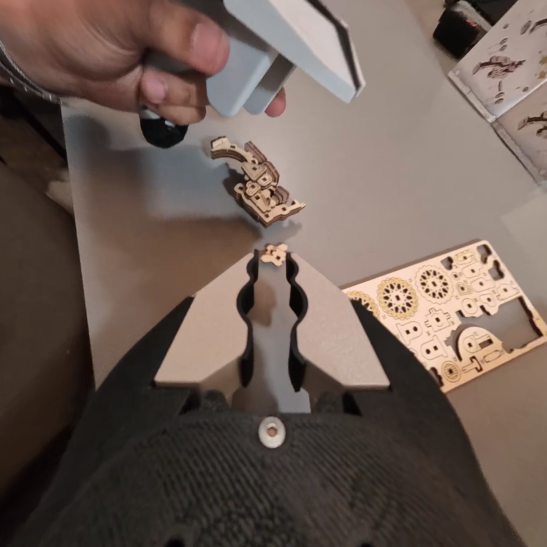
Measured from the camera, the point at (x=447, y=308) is 0.183 meters away.
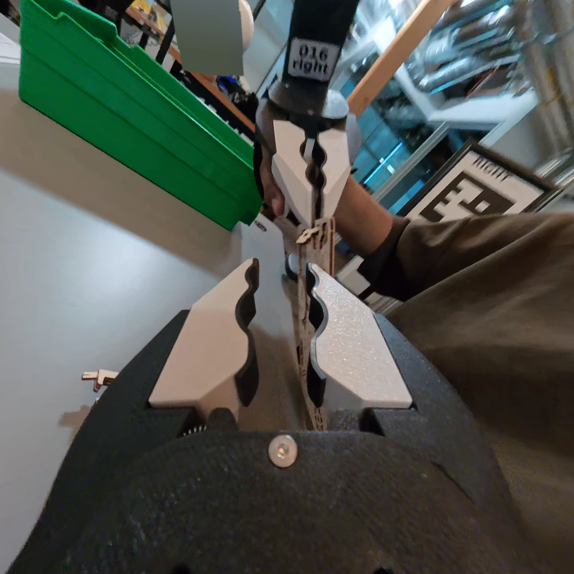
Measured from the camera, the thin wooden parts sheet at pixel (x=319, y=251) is 0.154 meters away.
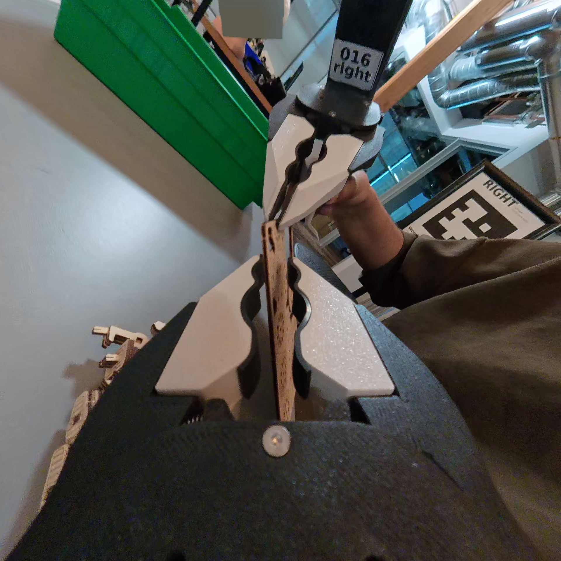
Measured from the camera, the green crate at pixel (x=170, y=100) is 0.283 meters away.
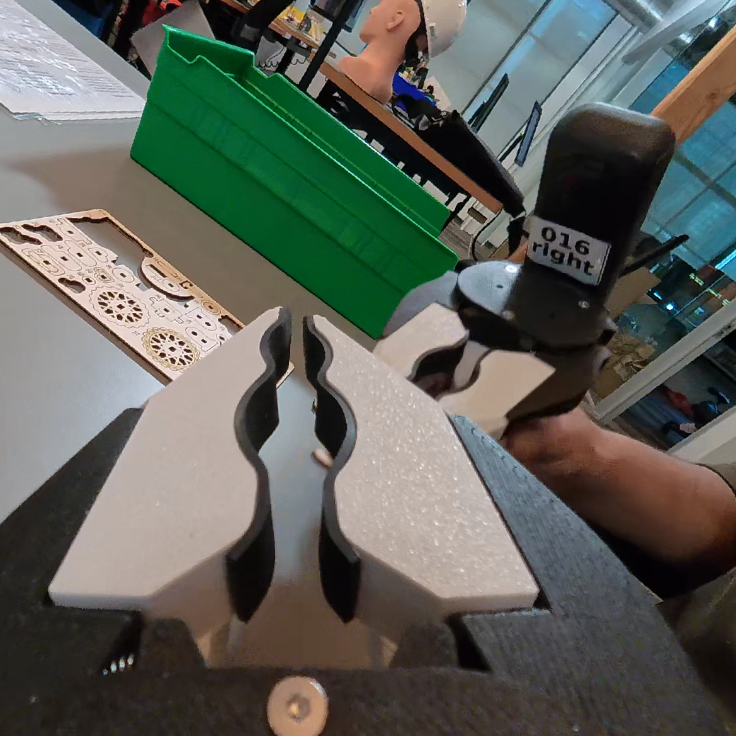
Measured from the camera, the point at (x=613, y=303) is 4.088 meters away.
